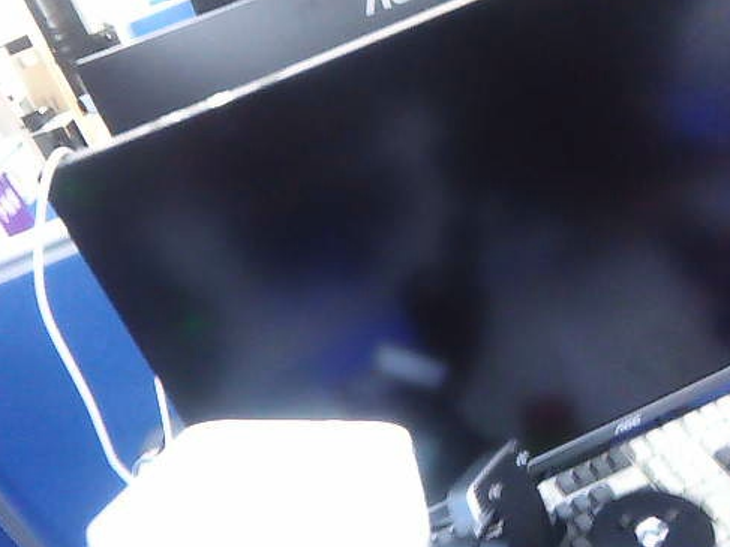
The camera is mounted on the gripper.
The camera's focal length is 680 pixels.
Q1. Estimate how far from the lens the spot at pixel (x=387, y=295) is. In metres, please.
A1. Approximately 0.445 m.

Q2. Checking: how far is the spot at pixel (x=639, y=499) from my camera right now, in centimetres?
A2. Approximately 38.8 cm.

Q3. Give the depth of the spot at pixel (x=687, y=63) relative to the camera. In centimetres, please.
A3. 44.2 cm or so.

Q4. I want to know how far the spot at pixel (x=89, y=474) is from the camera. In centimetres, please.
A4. Roughly 65.2 cm from the viewpoint.

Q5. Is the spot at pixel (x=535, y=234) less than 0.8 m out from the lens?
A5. yes

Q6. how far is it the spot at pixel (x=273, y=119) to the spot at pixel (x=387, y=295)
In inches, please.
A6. Looks like 5.4 in.

